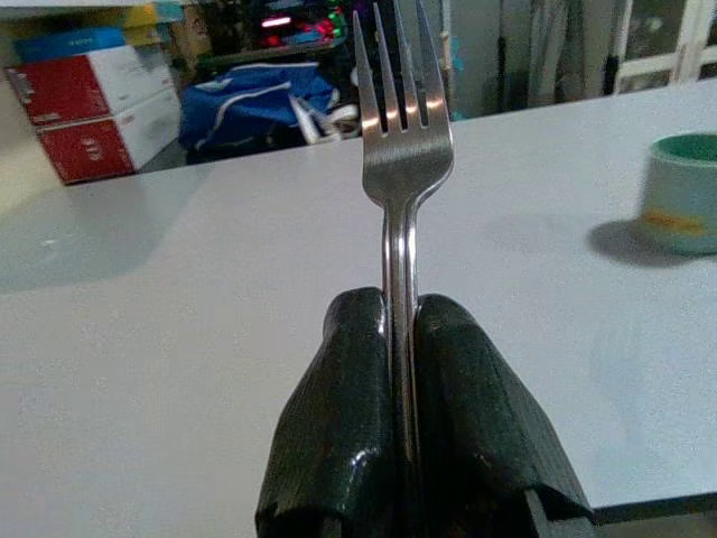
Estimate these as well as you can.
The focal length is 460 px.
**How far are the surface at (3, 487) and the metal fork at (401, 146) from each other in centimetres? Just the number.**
31.2

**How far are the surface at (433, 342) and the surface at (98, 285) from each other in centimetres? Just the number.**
48.4

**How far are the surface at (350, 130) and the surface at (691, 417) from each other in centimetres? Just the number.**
78.0

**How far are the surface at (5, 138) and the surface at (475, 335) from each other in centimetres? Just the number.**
92.6

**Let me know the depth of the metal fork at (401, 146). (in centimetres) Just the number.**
12.3

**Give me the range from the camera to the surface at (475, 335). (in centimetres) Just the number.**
7.5

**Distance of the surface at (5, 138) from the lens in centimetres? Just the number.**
74.0

